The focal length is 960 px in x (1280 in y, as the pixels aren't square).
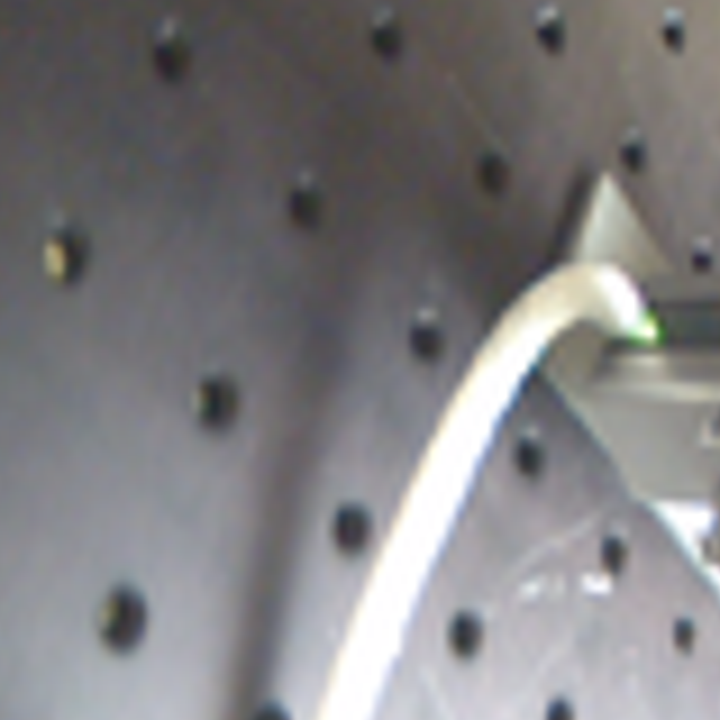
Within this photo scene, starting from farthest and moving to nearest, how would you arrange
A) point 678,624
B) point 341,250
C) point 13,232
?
1. point 678,624
2. point 341,250
3. point 13,232

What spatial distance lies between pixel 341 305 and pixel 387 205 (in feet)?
0.045

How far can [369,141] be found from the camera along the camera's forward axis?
0.448 ft

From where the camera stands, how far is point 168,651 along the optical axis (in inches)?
4.61

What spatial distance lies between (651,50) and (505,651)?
0.289 ft

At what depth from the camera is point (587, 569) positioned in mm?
156

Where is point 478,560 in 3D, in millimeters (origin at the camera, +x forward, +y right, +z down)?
(144, 18, 23)

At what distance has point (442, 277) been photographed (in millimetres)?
142

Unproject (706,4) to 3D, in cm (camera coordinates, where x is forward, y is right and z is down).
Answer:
(18.1, 7.0, -5.5)

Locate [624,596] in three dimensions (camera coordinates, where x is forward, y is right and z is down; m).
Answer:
(0.161, 0.046, 0.031)

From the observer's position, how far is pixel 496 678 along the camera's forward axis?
0.476 ft

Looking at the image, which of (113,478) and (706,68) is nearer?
(113,478)

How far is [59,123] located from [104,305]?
0.058 feet

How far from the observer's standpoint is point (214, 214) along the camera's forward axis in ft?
0.405

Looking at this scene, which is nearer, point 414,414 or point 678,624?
point 414,414

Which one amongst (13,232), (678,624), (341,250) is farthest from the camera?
(678,624)

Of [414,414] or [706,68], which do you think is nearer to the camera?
[414,414]

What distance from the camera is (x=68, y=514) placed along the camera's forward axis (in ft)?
0.365

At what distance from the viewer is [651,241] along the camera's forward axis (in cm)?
16.4

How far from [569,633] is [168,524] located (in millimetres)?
71

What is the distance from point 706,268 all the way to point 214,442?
0.107 metres

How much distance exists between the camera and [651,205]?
169 mm

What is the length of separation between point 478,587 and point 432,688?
0.045 ft
